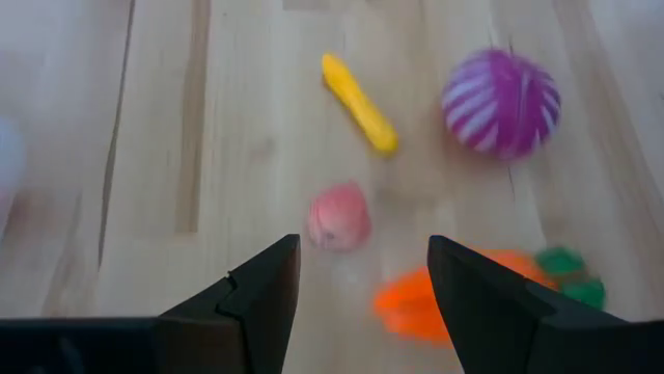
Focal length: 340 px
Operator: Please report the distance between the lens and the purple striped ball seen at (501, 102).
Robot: 15.0 cm
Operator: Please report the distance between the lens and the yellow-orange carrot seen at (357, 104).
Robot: 17.7 cm
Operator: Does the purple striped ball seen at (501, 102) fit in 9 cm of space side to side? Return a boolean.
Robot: True
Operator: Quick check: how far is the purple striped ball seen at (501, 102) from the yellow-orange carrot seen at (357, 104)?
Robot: 6.9 cm
